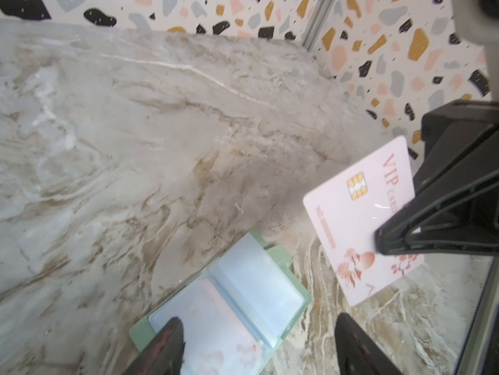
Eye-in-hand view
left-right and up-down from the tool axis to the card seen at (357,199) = right by 5.0 cm, then up by 3.9 cm
